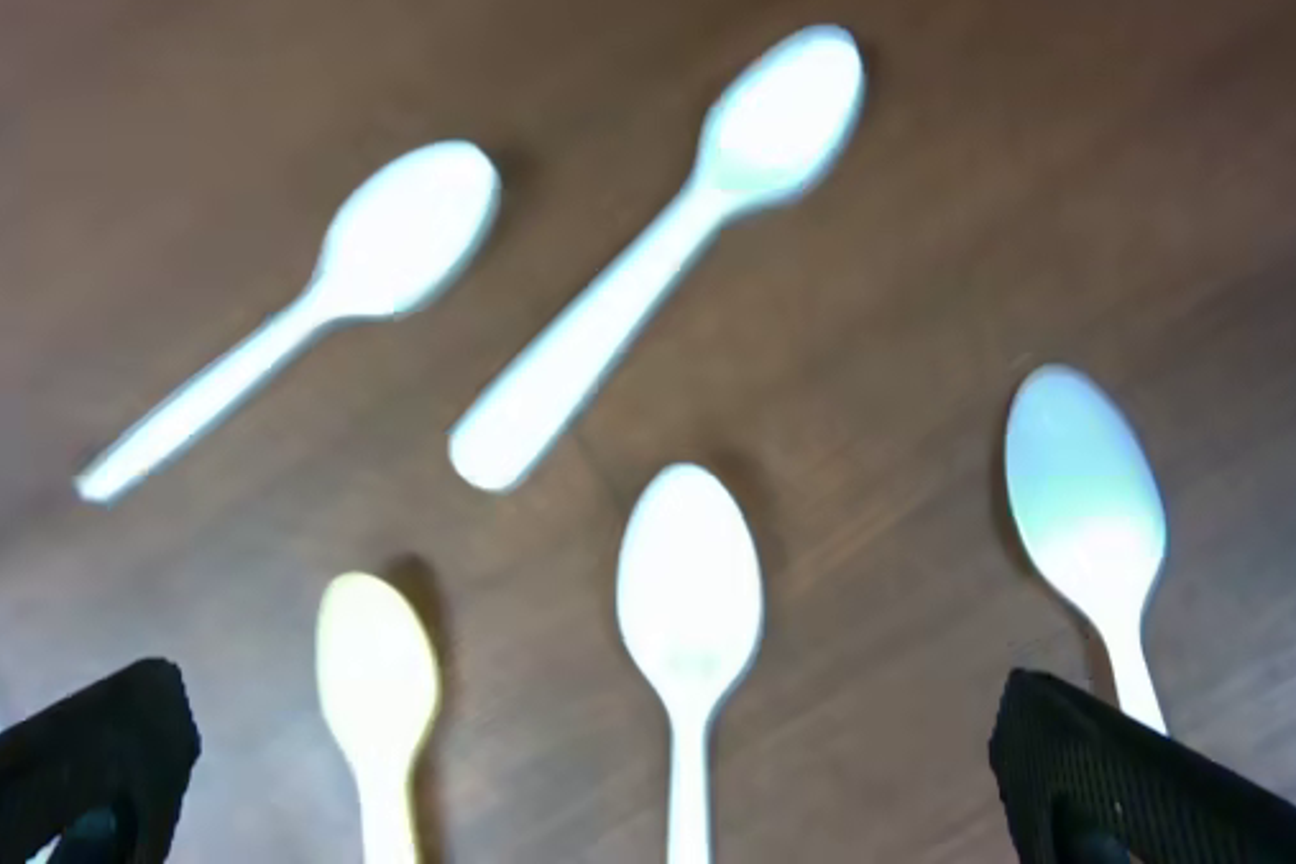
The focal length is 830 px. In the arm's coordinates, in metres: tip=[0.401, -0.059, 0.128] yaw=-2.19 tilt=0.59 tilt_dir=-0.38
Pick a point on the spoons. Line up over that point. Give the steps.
Spoons: pixel (691, 581)
Where the gripper would land: (669, 596)
Error right in the image ≈ 0.006 m
Error up in the image ≈ 0.004 m
Image right, in the arm's axes = (cos(yaw), sin(yaw)) = (cos(-2.19), sin(-2.19)) = (-0.580, -0.814)
Image up, in the arm's axes = (-sin(yaw), cos(yaw)) = (0.814, -0.580)
Move = error right × image right + error up × image up = 0.006 × (-0.580, -0.814) + 0.004 × (0.814, -0.580) = (0.000, -0.007) m
New position = tip + move = (0.401, -0.059) + (0.000, -0.007) = (0.401, -0.066) m
Distance to move = √(0.000² + (-0.007)²) = 0.007 m
Already lined up (within 0.02 m)? 0.007 < 0.02, so yes
